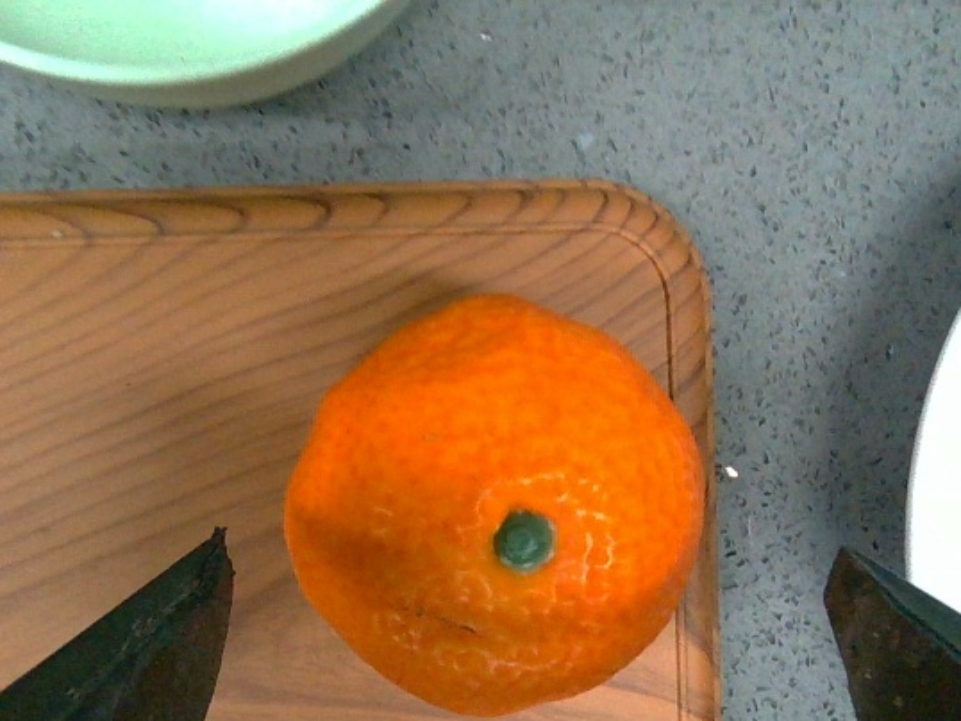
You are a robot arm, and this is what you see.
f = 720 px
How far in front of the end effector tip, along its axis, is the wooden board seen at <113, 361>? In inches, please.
~2.8 inches
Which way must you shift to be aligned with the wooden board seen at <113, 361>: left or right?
left
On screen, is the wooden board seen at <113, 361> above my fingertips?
yes
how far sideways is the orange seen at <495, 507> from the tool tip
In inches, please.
0.2 inches to the left
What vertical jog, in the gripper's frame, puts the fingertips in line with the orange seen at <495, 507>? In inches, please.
0.3 inches up
